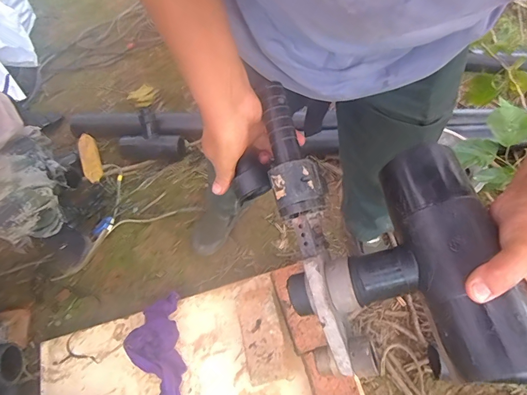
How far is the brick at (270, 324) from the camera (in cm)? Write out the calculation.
Opposite edges: (247, 280), (278, 380)
Physical size ≈ 28.3 cm
Size in pixels = √((278 - 247)² + (380 - 280)²) = 105 px
Focal length ≈ 360 px
Distance = focal length × physical size / size in pixels = 360 × 28.3 / 105 = 97.0 cm
